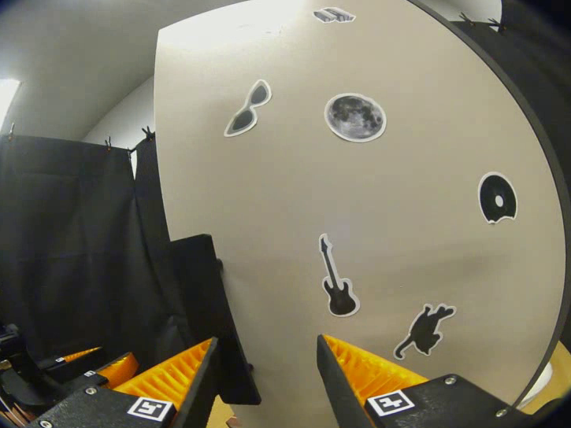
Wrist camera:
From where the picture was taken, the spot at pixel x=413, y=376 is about 0.076 meters away.
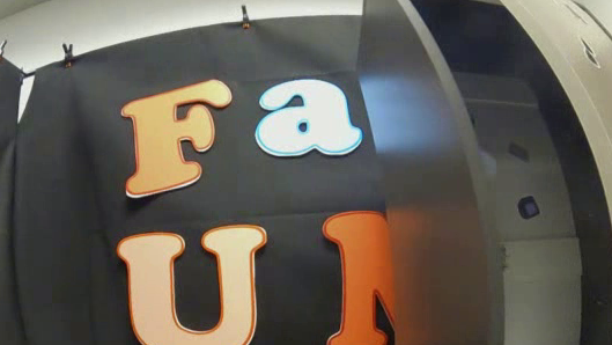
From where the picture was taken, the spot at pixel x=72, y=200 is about 0.740 meters away.
